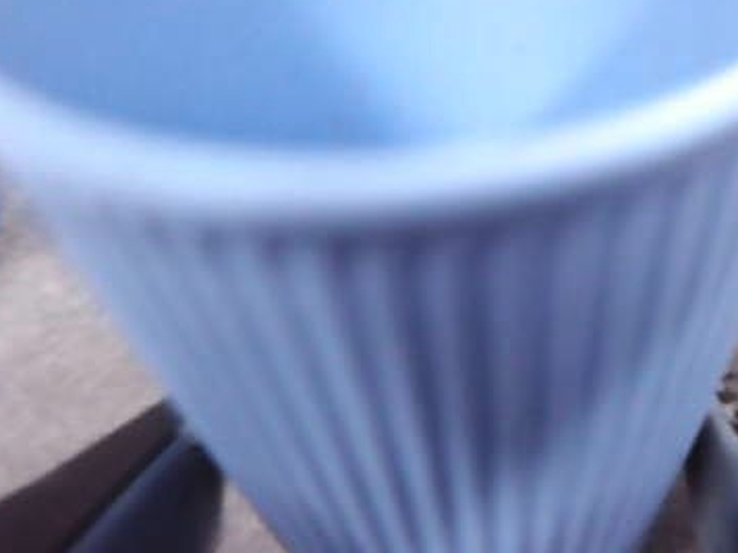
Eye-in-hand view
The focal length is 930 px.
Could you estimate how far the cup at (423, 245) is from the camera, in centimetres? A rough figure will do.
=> About 6 centimetres.
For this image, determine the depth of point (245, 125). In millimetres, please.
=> Approximately 123 millimetres.
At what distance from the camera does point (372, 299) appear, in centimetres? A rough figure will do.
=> The depth is 6 centimetres.
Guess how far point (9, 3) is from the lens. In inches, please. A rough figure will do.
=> 4 inches or so.
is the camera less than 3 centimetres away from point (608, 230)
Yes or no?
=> no
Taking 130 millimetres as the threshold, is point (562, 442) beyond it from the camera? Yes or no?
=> no
